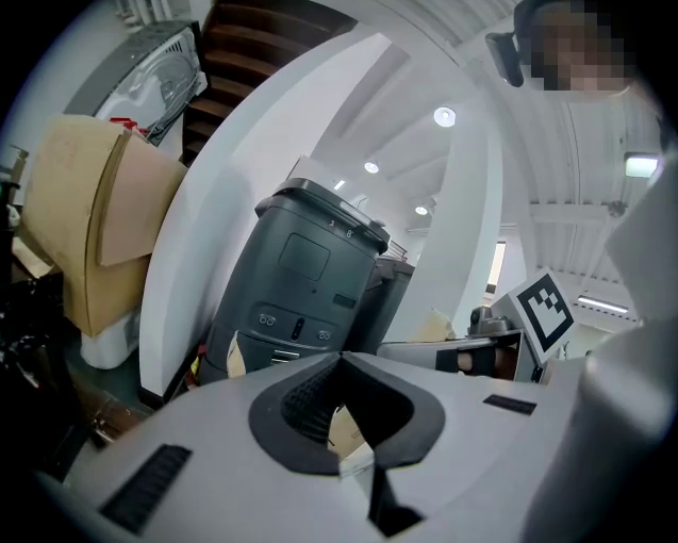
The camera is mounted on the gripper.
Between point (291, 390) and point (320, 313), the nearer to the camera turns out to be point (291, 390).
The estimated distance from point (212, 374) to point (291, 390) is 27.2 inches.
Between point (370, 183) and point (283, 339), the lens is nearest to point (283, 339).
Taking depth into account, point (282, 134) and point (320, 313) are 33.0 inches apart.
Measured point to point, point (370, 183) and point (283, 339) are 245.8 inches apart.
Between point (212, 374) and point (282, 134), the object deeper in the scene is point (282, 134).
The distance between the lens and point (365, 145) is 180.9 inches.
